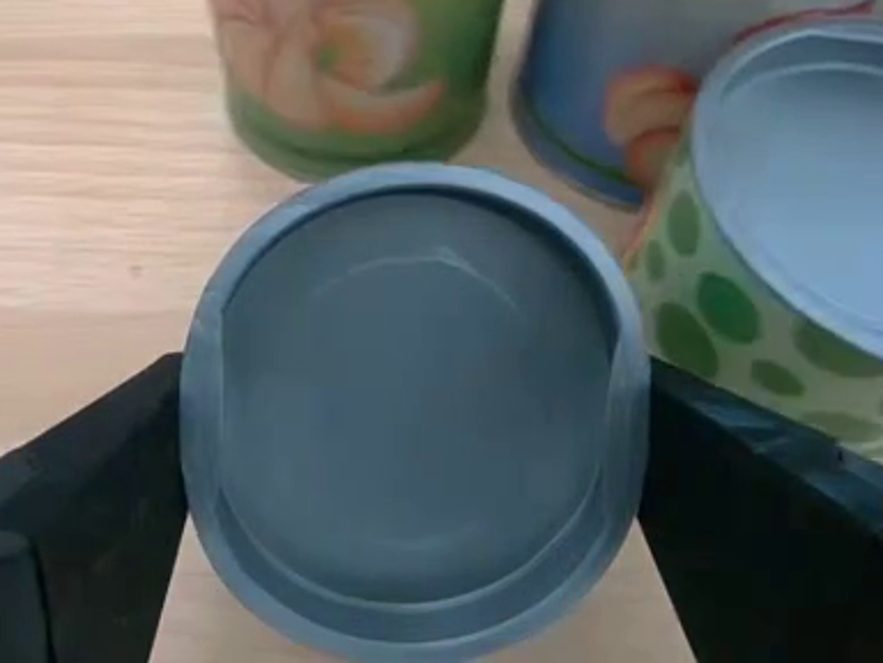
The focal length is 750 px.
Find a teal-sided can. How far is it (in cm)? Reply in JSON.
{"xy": [415, 399], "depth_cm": 9.9}
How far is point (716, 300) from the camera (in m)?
0.111
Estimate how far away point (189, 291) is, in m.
0.168
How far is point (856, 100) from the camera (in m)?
0.124
